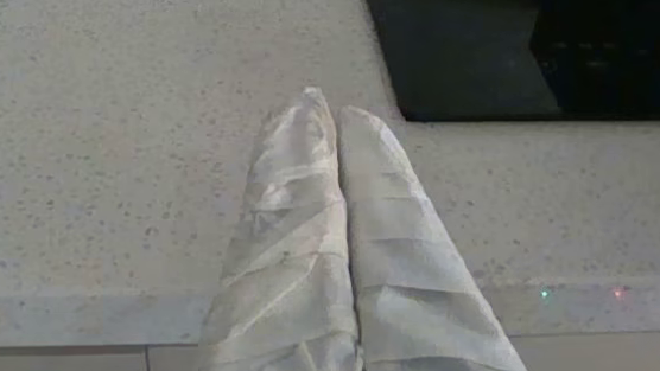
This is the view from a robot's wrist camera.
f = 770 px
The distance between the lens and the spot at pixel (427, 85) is 41.3 cm.
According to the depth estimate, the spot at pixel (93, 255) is 31.0 cm from the camera.
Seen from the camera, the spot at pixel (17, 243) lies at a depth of 31.0 cm.
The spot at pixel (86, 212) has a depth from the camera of 32.6 cm.
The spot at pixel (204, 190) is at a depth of 34.3 cm.
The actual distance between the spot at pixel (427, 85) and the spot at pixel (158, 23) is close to 15.6 cm.
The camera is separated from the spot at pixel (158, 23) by 43.3 cm.
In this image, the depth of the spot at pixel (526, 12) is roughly 47.7 cm.
